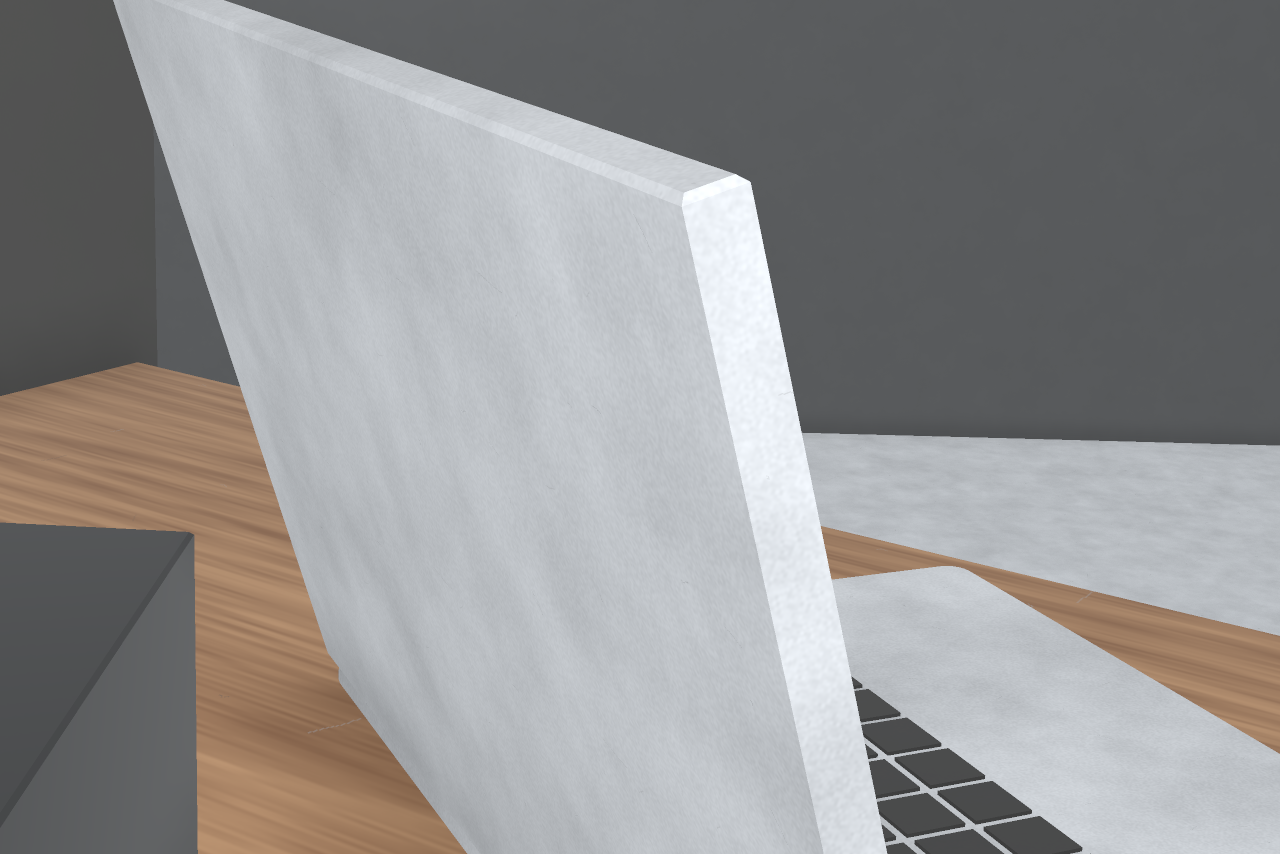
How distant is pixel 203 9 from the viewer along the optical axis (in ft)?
1.227

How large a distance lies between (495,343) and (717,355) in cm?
7.7

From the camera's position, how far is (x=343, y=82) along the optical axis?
29.1cm

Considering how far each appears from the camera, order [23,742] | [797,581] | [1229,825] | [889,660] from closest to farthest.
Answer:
[797,581] < [23,742] < [1229,825] < [889,660]

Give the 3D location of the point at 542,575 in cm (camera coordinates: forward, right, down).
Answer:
(29.0, -1.5, 2.3)

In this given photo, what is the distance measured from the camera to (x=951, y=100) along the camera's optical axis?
9.990ft

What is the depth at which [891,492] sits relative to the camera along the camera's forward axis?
2.892 meters

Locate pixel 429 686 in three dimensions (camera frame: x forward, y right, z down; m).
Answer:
(0.409, -0.045, 0.056)

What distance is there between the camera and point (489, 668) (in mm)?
348

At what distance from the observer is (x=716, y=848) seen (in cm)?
26.0

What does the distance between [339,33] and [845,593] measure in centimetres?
249.1

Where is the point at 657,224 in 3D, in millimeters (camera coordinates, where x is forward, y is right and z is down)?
(197, 2, -21)

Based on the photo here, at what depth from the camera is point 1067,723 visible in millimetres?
501

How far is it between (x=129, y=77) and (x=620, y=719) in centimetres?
60.3

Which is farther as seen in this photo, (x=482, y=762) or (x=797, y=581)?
(x=482, y=762)

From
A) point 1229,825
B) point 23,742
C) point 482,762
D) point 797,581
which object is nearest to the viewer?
point 797,581

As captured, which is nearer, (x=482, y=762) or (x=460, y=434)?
(x=460, y=434)

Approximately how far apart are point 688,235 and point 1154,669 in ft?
1.372

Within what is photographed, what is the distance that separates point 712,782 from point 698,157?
9.269 feet

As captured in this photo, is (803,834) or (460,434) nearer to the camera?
(803,834)

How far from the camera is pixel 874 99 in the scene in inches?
119.42

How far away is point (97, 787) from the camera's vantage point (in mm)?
329

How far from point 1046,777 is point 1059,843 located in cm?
3.6
